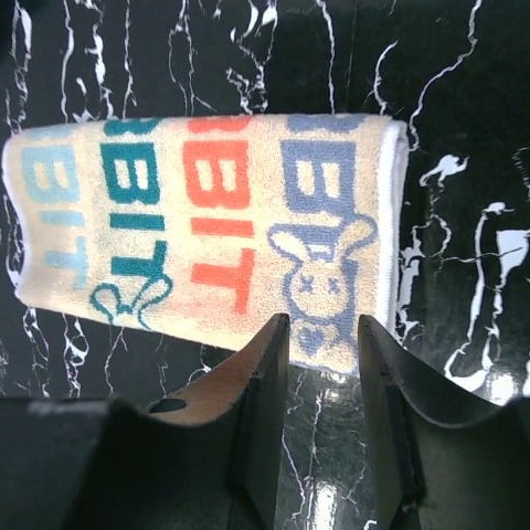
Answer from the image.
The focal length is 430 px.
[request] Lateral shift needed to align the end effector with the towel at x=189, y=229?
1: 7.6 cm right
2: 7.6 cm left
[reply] 2: 7.6 cm left
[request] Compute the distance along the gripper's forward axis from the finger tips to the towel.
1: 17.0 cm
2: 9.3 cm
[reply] 2: 9.3 cm
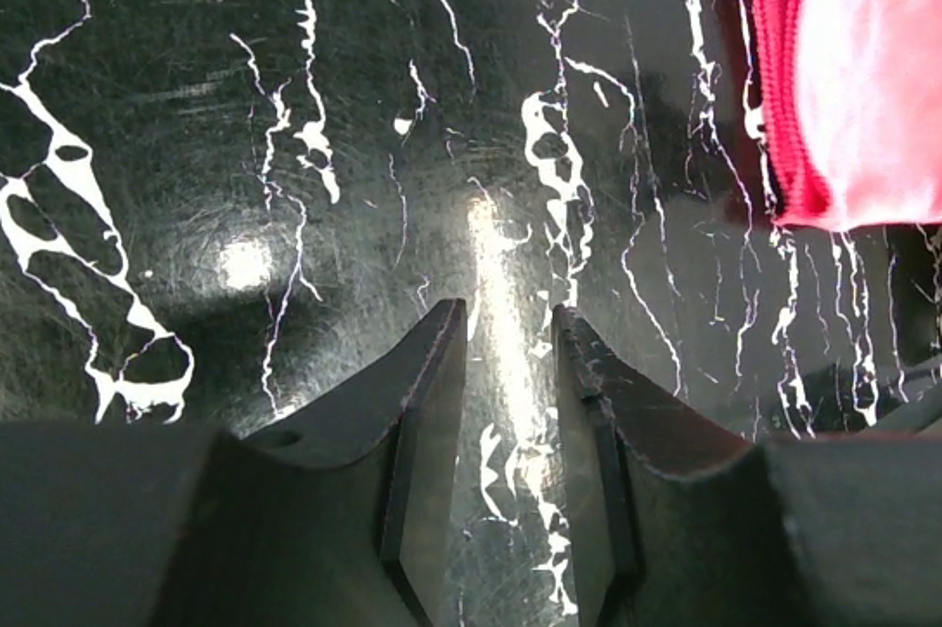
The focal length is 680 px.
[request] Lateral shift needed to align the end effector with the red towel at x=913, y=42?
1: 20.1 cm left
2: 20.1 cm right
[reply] 2: 20.1 cm right
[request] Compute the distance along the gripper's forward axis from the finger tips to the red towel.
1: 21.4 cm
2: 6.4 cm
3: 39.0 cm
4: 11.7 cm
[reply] 1: 21.4 cm
